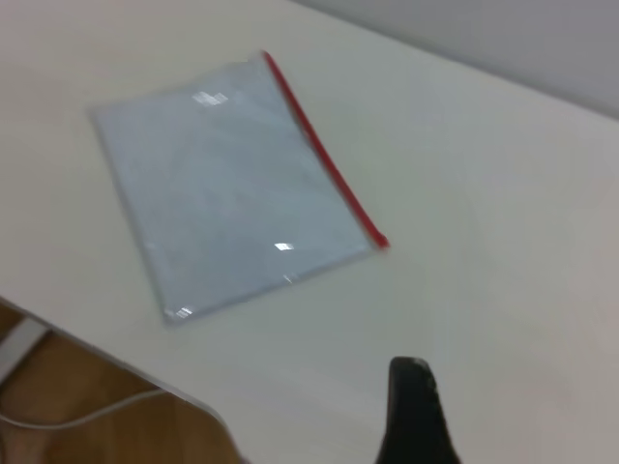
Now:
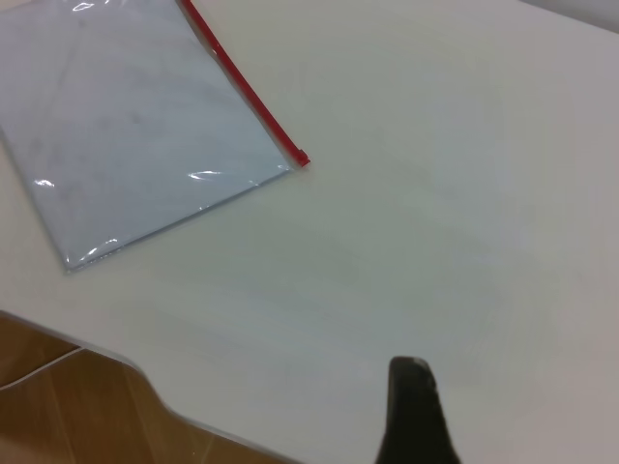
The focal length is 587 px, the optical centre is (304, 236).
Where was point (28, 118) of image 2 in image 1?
[147, 187]
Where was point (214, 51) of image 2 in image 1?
[309, 139]
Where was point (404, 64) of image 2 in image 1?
[481, 160]
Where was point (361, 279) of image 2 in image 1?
[431, 359]
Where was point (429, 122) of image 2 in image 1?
[502, 216]
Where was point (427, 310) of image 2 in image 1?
[493, 395]
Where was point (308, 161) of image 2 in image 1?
[387, 244]
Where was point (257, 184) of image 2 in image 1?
[340, 260]
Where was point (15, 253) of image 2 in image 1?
[127, 304]
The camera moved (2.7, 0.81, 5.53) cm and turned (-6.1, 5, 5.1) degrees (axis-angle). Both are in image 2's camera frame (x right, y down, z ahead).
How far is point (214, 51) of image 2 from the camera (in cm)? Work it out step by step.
Same point in image 1: (309, 139)
Lens distortion: small
Without the rotation = (309, 139) rotated by (6.1, -5, -5.1) degrees = (245, 75)
Shift in x = 245 - 214 = 31 px
Pixels from centre = 245 - 304 = -59 px
Depth = (focal length × move right - pixels from centre × move ahead) / shift = (587 × 2.7 - (-59) × 5.53) / 31 = (1584.9 - (-326.27)) / 31 = 1911.17 / 31 = 61.7 cm
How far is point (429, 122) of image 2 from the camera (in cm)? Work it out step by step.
Same point in image 1: (502, 216)
Lens distortion: small
Without the rotation = (502, 216) rotated by (6.1, -5, -5.1) degrees = (443, 139)
Shift in y = 139 - 122 = 17 px
Pixels from centre = 139 - 236 = -97 px
Depth = (focal length × move down - pixels from centre × move ahead) / shift = (587 × 0.81 - (-97) × 5.53) / 17 = (475.47 - (-536.41)) / 17 = 1011.88 / 17 = 59.5 cm
